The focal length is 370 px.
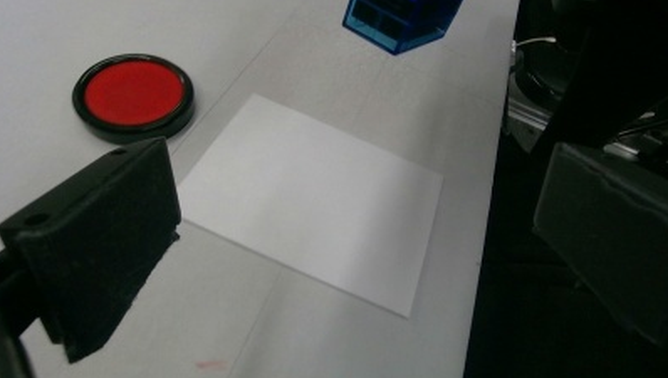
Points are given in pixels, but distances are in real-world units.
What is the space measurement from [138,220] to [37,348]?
14.0 centimetres

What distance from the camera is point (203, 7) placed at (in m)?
0.299

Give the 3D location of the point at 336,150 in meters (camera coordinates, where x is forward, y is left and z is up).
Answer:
(0.248, -0.002, 0.026)

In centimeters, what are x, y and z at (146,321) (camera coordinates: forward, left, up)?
(17.2, 8.9, -6.3)

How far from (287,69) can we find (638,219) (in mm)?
253

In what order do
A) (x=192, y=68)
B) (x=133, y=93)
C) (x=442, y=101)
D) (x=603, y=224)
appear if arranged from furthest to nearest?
(x=442, y=101)
(x=192, y=68)
(x=133, y=93)
(x=603, y=224)

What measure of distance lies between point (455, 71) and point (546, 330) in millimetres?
216

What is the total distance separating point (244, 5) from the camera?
310mm

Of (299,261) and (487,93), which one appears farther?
(487,93)

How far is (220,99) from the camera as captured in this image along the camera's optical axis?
0.824 ft

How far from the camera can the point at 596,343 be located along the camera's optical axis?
19.9 centimetres

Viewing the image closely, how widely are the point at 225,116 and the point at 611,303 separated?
22.7cm

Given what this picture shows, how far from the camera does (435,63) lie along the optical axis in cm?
32.1

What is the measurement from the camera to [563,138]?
0.443 metres

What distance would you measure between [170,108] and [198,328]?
0.132 meters

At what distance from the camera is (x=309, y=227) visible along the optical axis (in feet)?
0.702

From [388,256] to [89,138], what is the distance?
19.2 cm

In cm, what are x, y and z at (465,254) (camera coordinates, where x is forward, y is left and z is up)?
(22.6, -8.2, -4.1)

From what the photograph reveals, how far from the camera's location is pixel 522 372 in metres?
0.201

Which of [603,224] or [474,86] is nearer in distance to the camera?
[603,224]

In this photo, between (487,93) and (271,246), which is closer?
(271,246)

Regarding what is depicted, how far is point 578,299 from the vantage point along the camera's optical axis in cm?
20.9

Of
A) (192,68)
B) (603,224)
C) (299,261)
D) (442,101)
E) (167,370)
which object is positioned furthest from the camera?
(442,101)
